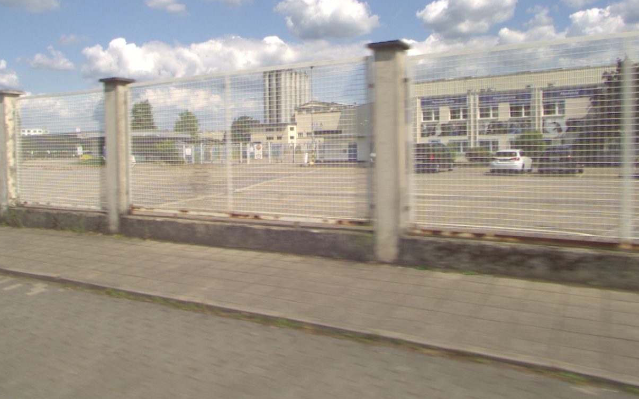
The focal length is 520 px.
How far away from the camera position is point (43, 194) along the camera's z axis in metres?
8.98

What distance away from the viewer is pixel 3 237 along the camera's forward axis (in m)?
8.20

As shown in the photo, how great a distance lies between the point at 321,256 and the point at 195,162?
228 centimetres

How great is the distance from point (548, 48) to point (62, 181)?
7589mm

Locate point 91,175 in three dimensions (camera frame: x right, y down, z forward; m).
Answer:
(-3.76, -0.37, 8.26)

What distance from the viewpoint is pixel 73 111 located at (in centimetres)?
838

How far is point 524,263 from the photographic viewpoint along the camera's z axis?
5299 mm

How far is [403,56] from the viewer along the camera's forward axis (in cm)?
579

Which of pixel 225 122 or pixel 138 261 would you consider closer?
pixel 138 261

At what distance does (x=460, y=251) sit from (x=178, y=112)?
425 cm

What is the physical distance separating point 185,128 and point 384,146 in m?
3.04

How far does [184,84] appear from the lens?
7215 mm

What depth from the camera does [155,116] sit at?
7544 mm

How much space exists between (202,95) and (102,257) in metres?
2.49

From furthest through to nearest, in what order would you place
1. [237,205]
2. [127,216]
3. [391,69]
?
[127,216] > [237,205] > [391,69]

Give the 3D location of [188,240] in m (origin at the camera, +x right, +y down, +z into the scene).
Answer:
(-1.86, 0.55, 7.26)

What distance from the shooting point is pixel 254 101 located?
21.8ft

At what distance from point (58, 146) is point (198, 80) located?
10.8 ft

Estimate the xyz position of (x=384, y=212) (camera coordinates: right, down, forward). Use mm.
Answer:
(708, 131, 5910)

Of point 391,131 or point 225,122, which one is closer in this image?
point 391,131

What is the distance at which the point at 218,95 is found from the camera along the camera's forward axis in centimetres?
696

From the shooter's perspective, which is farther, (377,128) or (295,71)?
(295,71)

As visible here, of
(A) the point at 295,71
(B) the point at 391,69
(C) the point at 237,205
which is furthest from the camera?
(C) the point at 237,205
